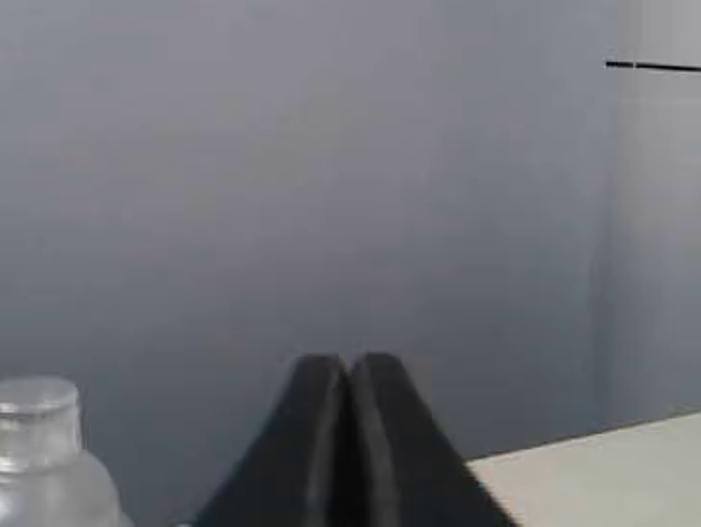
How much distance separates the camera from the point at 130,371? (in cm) 101.8 cm
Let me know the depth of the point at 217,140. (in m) 1.010 m
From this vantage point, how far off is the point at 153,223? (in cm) 99.6 cm
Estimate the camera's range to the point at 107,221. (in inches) 38.2 in
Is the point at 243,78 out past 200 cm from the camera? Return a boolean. False
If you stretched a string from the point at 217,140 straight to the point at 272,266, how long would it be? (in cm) 15.9 cm
